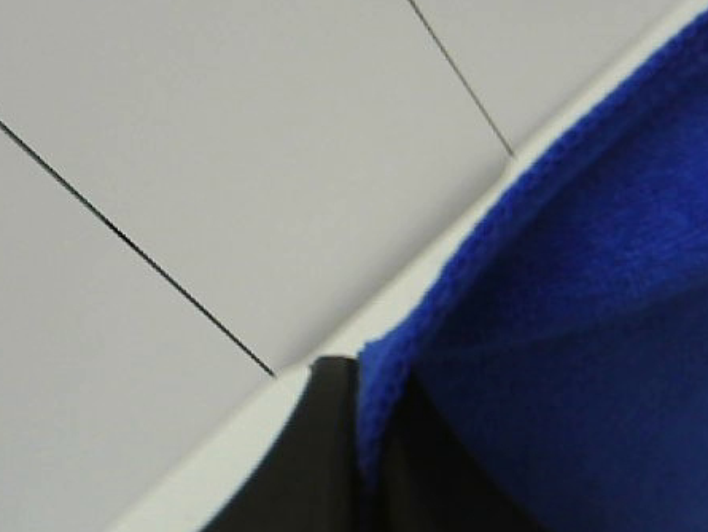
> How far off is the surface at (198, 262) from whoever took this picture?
32.9 inches.
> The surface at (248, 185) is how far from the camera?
32.5 inches.
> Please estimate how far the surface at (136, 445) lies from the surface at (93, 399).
3.0 inches.
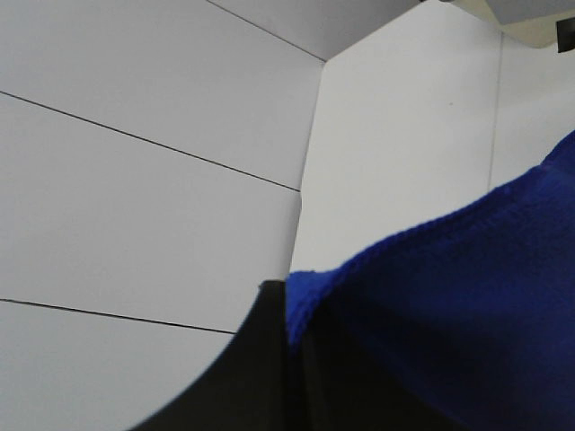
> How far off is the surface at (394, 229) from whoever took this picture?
34.4 inches.
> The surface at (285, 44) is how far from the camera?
48.9 inches.
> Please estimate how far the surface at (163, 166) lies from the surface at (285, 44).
19.4 inches.
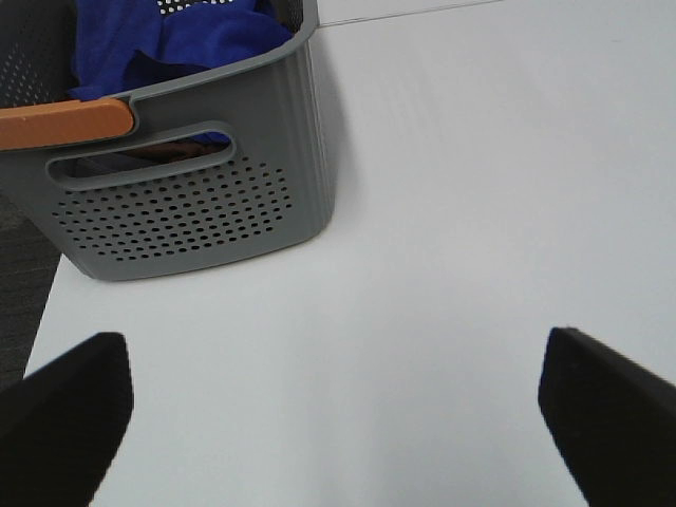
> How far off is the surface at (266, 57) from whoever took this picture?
12.1 inches.
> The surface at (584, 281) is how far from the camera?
15.9 inches.
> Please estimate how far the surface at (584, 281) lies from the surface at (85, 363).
15.2 inches.
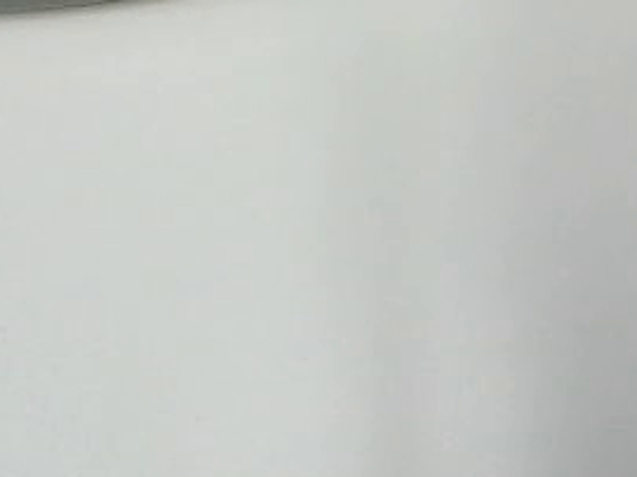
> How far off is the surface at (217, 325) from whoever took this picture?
15.0 inches.
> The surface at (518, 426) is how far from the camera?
13.9 inches.
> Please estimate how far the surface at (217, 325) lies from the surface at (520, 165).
4.4 inches.
